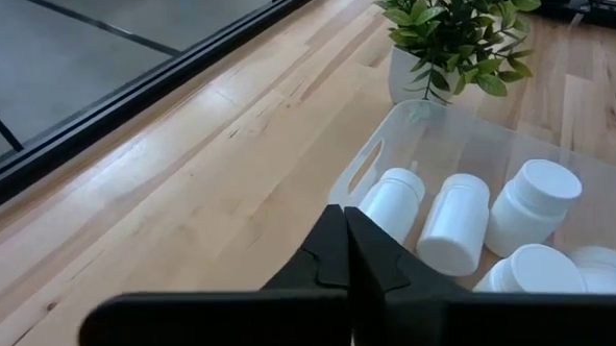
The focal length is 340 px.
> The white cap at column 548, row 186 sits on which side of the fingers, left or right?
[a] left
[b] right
b
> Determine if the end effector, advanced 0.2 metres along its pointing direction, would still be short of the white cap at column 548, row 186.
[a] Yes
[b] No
b
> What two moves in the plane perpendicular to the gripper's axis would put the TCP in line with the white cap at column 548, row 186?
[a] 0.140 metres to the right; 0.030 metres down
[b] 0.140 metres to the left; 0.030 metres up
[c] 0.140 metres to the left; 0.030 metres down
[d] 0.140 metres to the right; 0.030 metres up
a
